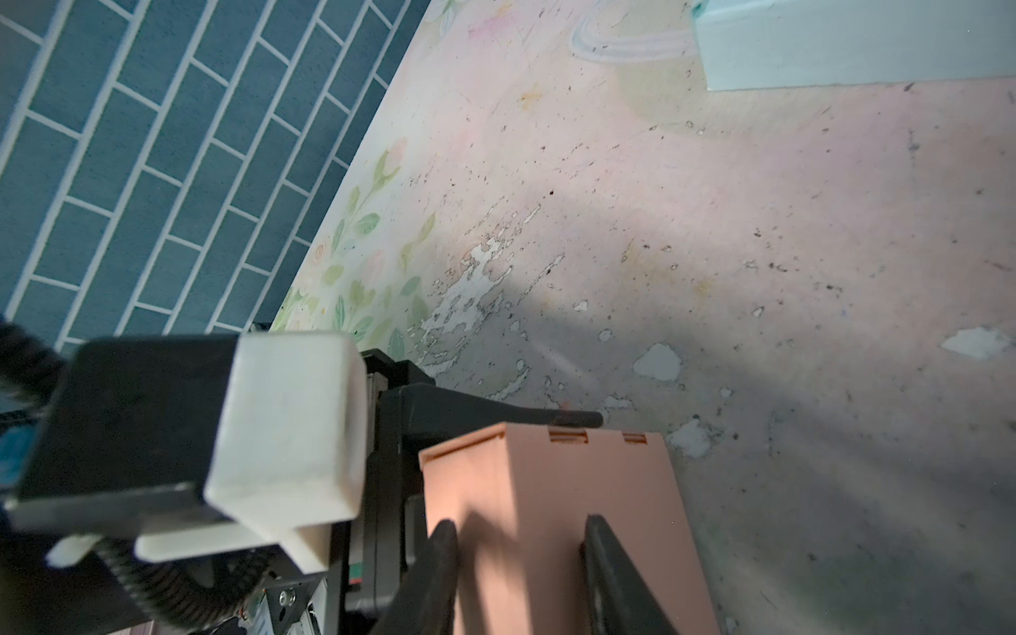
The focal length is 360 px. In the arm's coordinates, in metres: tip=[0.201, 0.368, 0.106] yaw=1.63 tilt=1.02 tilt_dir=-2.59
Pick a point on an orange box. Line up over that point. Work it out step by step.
Orange box: at (516, 479)
Going straight down, the gripper lands at: (513, 537)
Offset right in the image ≈ 0.008 m
Offset up in the image ≈ 0.013 m
Image right, in the arm's axes = (cos(yaw), sin(yaw)) = (cos(1.63), sin(1.63)) = (-0.059, 0.998)
Image up, in the arm's axes = (-sin(yaw), cos(yaw)) = (-0.998, -0.059)
Move = offset right × image right + offset up × image up = 0.008 × (-0.059, 0.998) + 0.013 × (-0.998, -0.059) = (-0.013, 0.007) m
New position = tip + move = (0.201, 0.368) + (-0.013, 0.007) = (0.188, 0.375) m
Length of the move = √((-0.013)² + 0.007²) = 0.015 m
Lined up before the move (within 0.02 m)? 0.015 < 0.02, so yes
